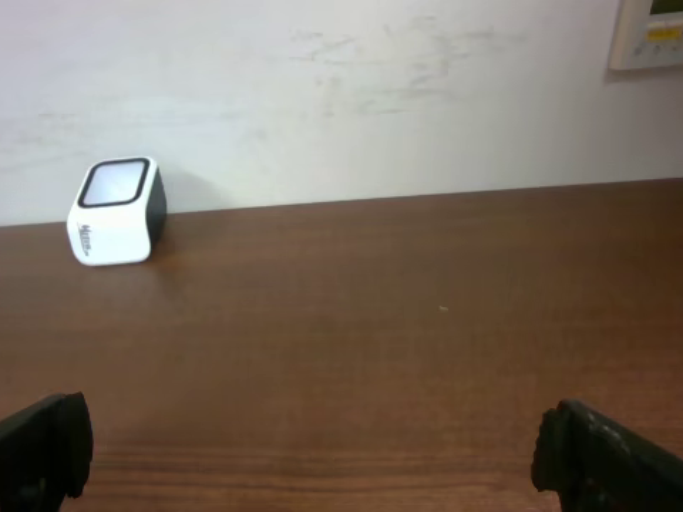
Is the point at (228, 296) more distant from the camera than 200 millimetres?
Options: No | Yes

Yes

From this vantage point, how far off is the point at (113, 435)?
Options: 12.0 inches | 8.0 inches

12.0 inches

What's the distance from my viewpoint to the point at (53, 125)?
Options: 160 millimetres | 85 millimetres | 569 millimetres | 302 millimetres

569 millimetres

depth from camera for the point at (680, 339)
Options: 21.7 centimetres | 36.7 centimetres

36.7 centimetres

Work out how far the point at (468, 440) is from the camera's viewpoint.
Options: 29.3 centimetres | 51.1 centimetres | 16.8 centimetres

29.3 centimetres

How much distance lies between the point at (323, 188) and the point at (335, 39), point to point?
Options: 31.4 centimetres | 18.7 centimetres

18.7 centimetres

